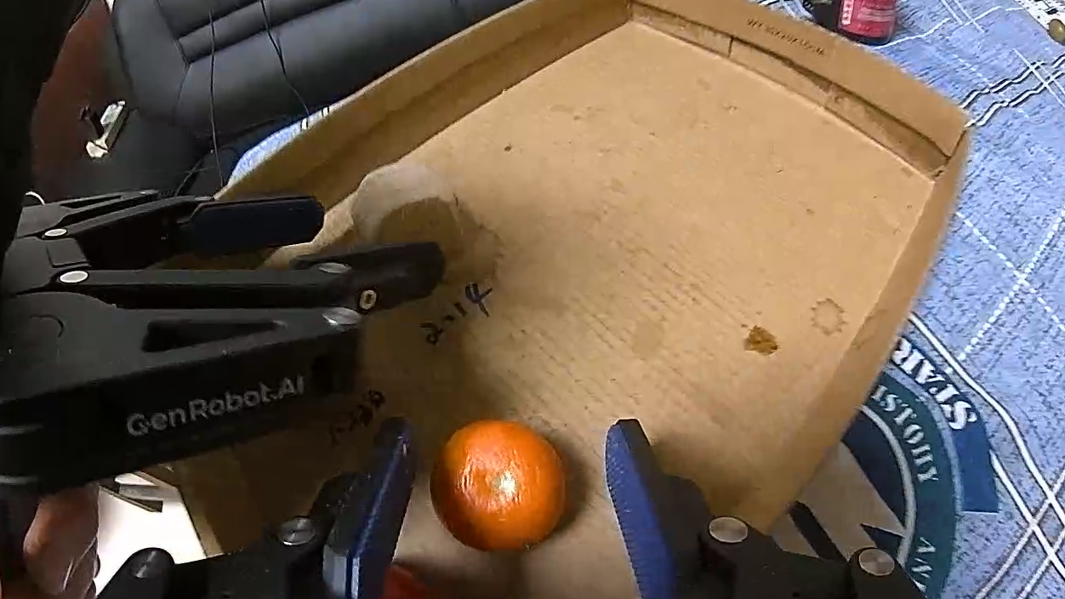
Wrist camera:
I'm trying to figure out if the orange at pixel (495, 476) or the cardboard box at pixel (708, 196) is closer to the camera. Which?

the orange

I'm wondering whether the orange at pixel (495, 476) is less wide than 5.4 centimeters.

yes

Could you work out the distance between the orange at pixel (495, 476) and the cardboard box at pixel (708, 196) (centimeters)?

13.2 centimeters

